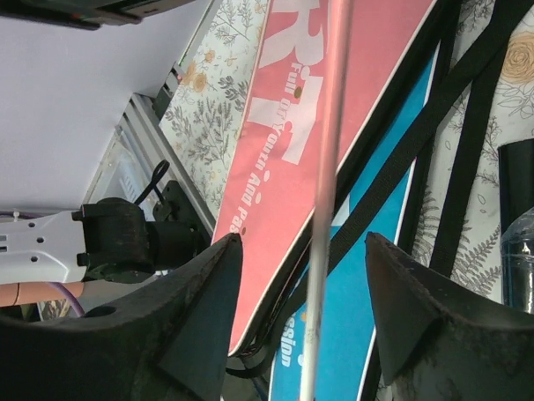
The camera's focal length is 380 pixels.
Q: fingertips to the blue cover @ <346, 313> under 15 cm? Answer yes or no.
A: no
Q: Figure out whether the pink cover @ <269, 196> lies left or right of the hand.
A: left
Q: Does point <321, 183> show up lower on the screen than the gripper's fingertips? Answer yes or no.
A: no
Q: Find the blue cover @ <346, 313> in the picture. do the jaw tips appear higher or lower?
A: higher
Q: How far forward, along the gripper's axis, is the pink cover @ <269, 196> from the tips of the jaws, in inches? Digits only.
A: 6
